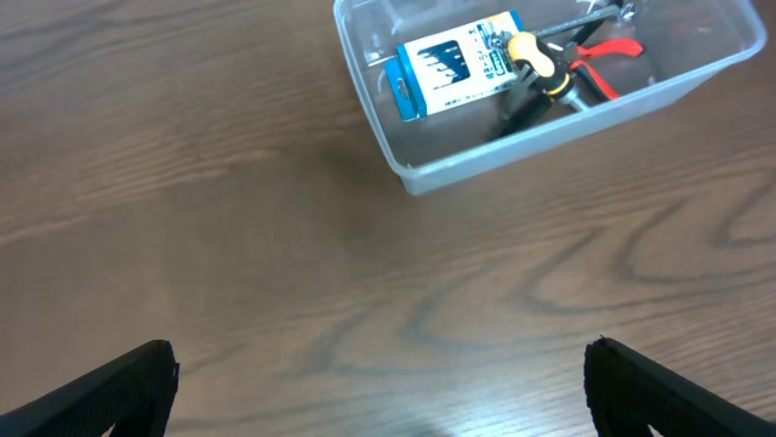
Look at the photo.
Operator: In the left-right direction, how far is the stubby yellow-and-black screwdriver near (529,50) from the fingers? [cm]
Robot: right: 12.3cm
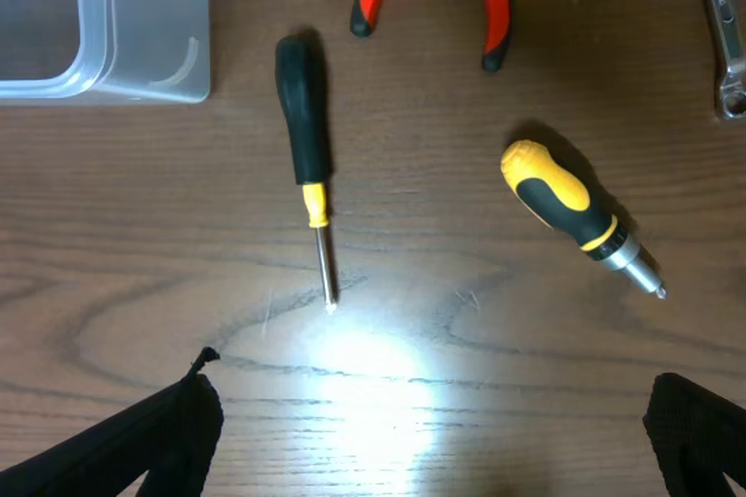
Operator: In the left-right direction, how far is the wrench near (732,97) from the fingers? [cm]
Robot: right: 15.7cm
